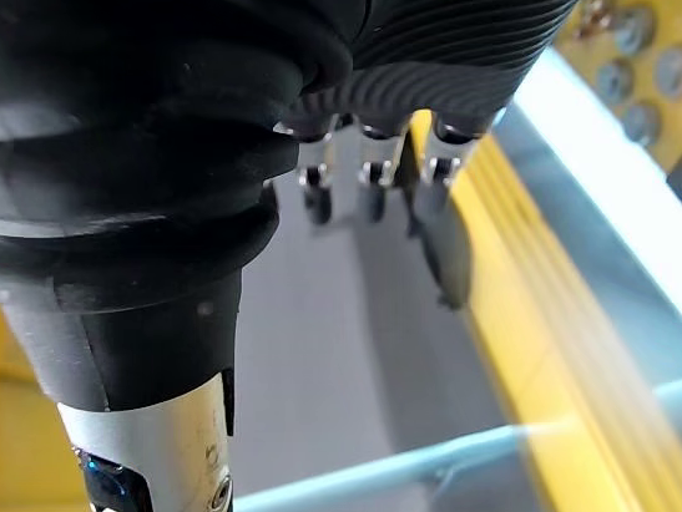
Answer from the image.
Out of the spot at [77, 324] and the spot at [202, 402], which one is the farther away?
The spot at [202, 402]
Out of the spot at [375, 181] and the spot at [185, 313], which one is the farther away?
The spot at [375, 181]
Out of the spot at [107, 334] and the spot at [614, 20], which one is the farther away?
The spot at [614, 20]
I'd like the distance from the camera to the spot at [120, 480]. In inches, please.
3.1 inches
